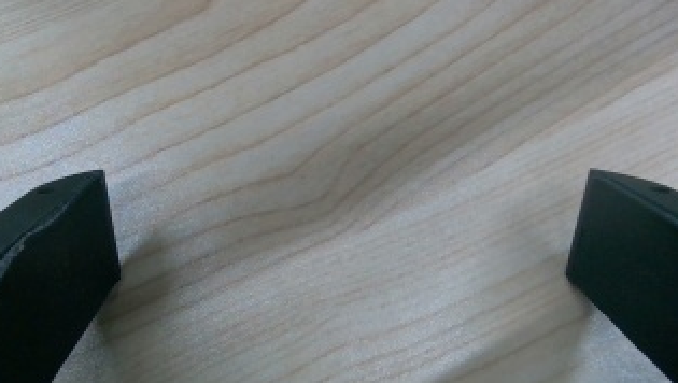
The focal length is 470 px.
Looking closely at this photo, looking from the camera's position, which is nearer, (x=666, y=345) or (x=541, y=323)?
(x=666, y=345)

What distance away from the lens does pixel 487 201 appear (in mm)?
144

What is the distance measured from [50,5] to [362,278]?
0.144m

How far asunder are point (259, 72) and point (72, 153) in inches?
2.54

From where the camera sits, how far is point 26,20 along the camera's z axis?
0.506 feet

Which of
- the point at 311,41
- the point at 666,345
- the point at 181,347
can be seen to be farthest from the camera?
the point at 311,41

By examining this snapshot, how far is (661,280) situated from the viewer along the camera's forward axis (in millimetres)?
84

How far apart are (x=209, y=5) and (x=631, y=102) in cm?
14.9

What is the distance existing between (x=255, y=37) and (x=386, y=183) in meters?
0.069

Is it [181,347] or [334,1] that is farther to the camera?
[334,1]

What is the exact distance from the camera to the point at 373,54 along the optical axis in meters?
0.161

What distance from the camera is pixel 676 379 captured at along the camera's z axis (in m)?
0.083

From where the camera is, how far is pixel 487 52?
0.166 m

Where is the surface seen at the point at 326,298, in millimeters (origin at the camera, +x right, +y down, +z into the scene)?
(-4, 29, 128)

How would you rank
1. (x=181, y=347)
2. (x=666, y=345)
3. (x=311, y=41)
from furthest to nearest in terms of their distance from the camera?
(x=311, y=41) > (x=181, y=347) > (x=666, y=345)

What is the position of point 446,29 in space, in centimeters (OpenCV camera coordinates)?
(3.8, -5.8, 16.9)

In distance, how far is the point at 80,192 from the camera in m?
0.082

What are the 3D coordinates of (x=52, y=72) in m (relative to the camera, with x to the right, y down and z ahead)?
(-0.095, -0.040, 0.147)

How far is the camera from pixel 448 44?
0.166 m

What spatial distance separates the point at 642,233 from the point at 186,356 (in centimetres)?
10.5

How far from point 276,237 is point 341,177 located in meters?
0.027

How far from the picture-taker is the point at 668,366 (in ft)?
0.278

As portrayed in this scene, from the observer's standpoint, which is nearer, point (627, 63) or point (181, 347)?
point (181, 347)
